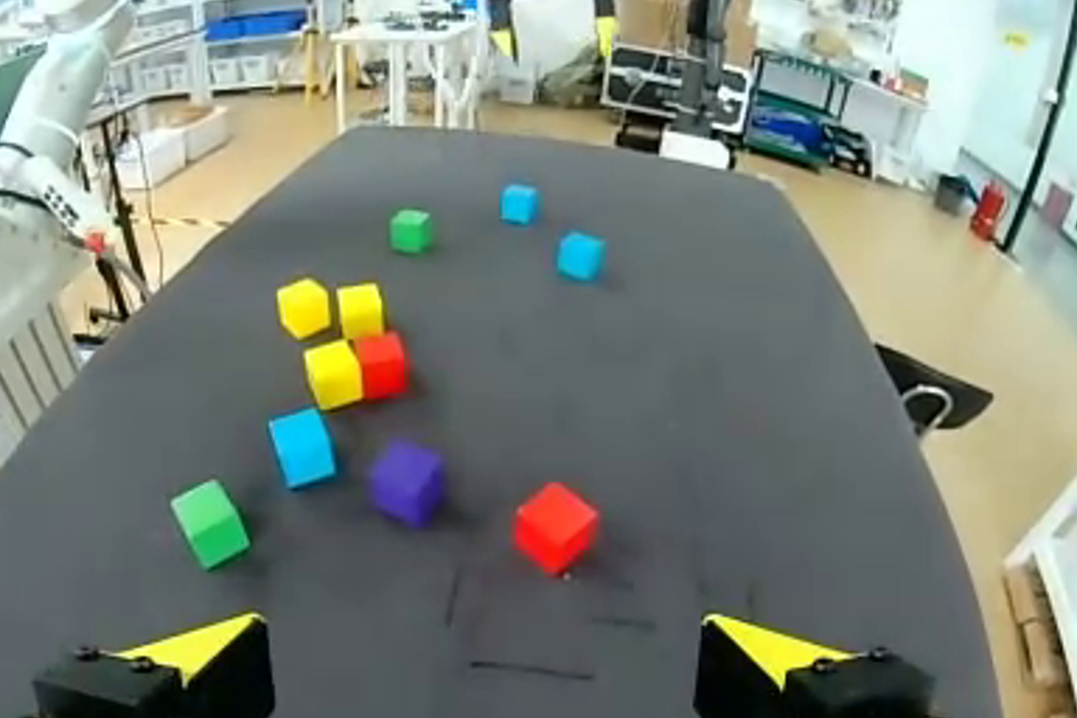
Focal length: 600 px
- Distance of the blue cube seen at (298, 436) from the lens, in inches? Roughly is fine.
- About 13 in
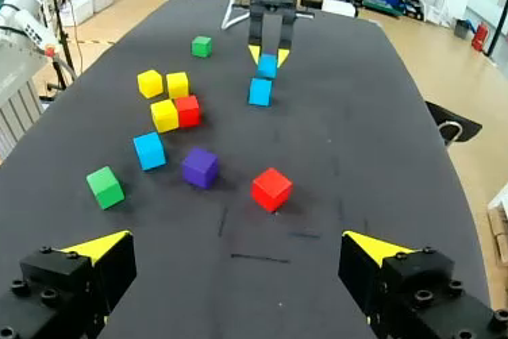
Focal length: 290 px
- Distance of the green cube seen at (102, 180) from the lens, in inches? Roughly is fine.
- About 11 in
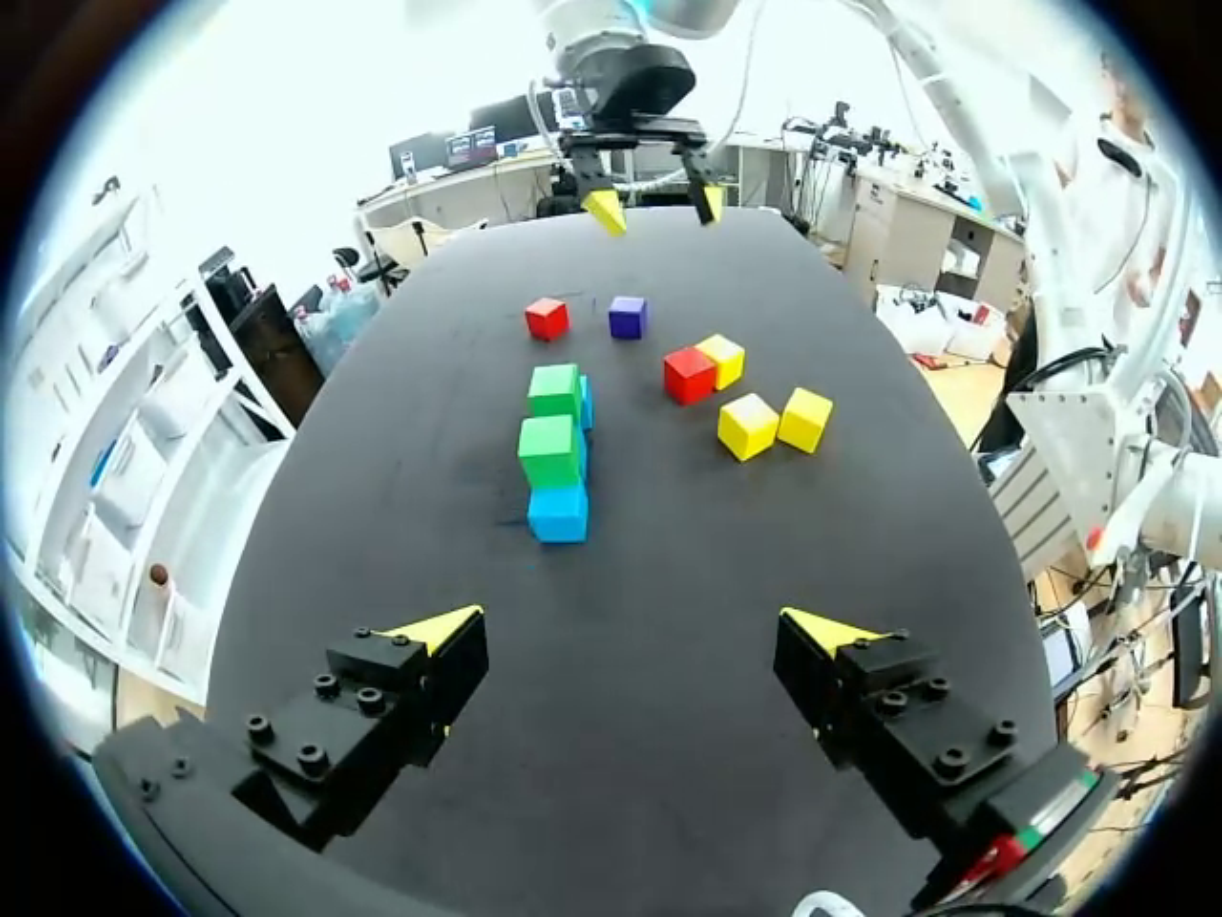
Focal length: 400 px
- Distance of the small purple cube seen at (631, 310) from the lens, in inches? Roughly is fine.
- About 14 in
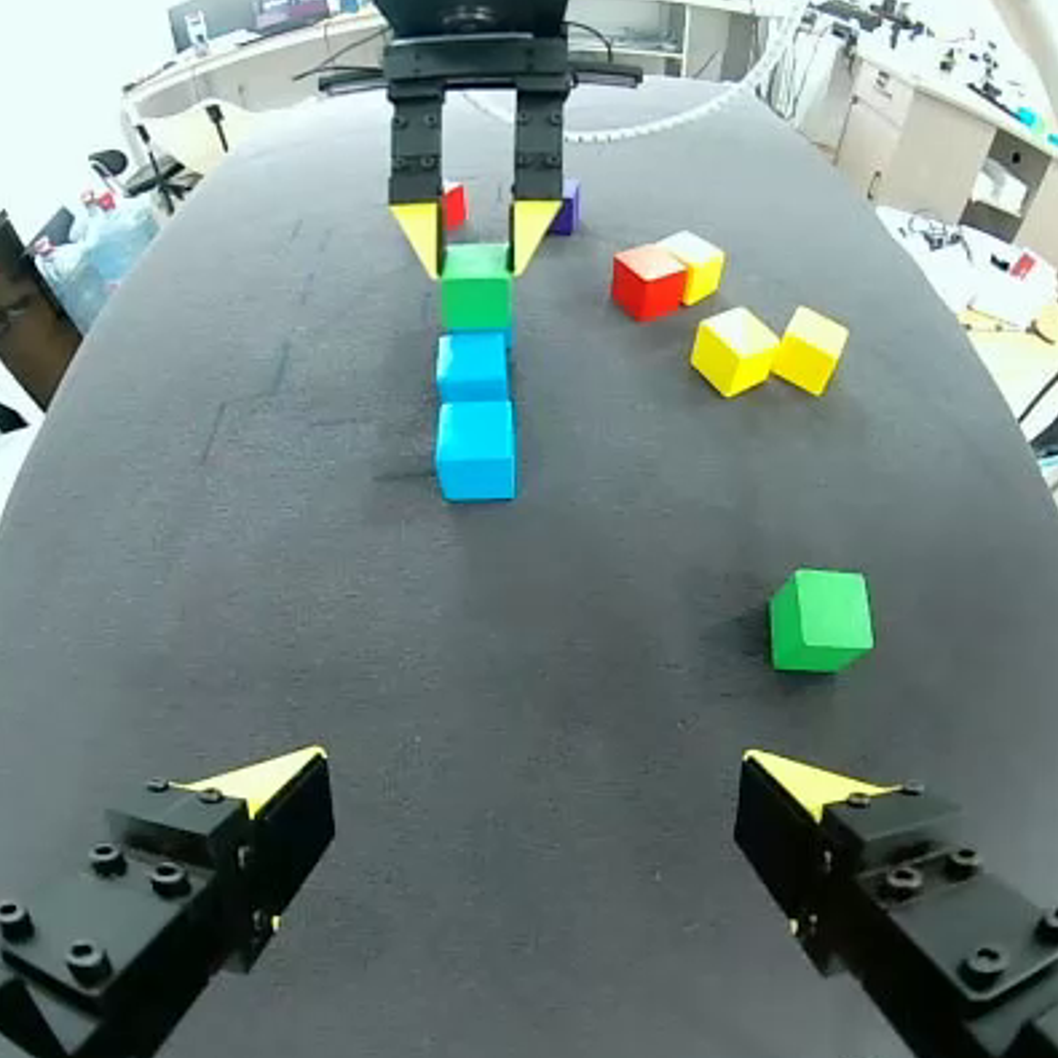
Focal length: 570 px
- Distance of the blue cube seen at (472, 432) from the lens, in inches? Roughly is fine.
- About 9 in
